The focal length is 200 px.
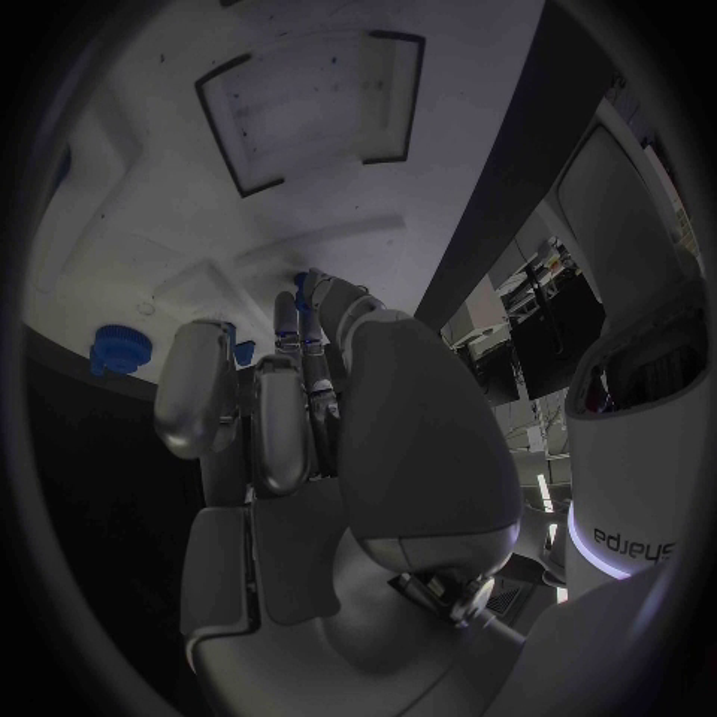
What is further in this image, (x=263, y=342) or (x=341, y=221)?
(x=263, y=342)

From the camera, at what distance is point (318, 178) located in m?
0.083

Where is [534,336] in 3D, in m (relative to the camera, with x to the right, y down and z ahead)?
(0.929, -0.086, 0.788)

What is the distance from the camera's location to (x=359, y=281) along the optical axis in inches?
6.15

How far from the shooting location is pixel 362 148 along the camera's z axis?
0.197 feet

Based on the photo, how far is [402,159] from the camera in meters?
0.065

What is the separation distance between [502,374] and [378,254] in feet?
5.222

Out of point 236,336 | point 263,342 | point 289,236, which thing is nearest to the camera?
point 289,236

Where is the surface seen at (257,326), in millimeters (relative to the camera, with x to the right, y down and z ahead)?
(-89, -23, 172)

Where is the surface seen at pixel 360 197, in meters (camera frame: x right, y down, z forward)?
(0.004, -0.071, 0.098)

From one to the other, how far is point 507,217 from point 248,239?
7.98 inches

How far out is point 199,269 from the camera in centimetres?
10.0

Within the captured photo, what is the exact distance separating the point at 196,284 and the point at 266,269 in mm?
51

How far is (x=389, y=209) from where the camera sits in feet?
0.354

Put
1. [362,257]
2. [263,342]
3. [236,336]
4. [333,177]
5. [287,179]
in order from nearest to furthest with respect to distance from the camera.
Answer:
1. [287,179]
2. [333,177]
3. [362,257]
4. [236,336]
5. [263,342]

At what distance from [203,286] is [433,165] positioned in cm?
15.5

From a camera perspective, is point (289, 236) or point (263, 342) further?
point (263, 342)

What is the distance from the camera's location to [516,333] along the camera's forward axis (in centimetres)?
89.3

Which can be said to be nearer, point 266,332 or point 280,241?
point 280,241

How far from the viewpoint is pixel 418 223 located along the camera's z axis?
123 millimetres

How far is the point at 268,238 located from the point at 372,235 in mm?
64

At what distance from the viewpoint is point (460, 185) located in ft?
0.328

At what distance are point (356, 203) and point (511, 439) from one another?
361.5 centimetres
